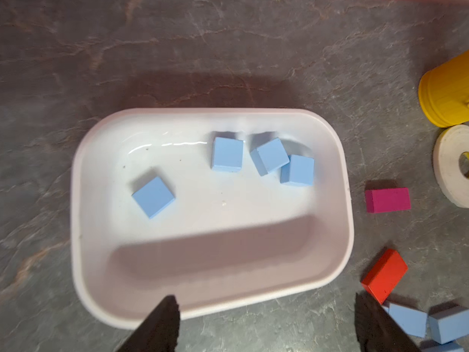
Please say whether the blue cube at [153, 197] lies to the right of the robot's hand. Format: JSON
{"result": false}
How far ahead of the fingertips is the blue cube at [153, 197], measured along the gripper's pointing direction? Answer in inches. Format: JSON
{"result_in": 6}
